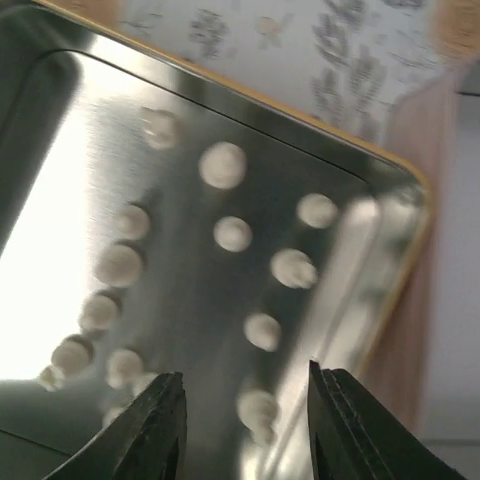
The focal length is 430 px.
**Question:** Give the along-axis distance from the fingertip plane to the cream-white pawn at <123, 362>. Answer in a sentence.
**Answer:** Depth-wise, along the approach, the cream-white pawn at <123, 362> lies in front of the fingers by 8.5 centimeters.

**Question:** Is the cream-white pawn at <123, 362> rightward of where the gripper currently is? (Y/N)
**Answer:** N

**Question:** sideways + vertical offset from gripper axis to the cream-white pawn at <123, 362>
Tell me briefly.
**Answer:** Move 6.3 centimeters to the left and 6.6 centimeters down.

